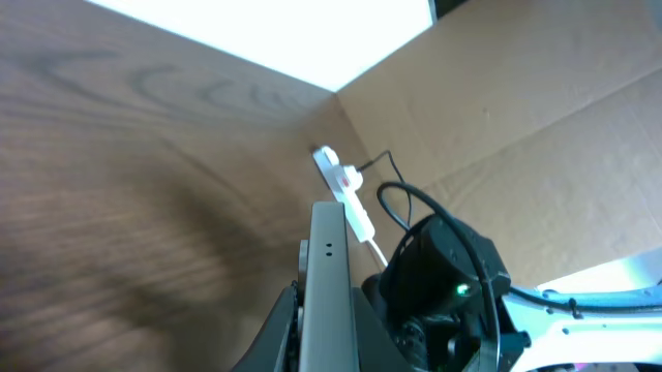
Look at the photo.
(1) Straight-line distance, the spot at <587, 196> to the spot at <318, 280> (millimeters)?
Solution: Around 1052 millimetres
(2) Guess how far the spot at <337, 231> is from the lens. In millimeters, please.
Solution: Around 106 millimetres
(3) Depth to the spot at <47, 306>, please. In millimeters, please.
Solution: Around 206 millimetres
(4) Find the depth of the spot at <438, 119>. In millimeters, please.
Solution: Around 1005 millimetres
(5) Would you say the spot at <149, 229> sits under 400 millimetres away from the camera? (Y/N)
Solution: Y
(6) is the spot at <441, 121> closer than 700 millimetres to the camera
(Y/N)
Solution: N
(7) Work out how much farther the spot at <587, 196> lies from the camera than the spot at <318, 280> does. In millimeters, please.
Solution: Around 802 millimetres
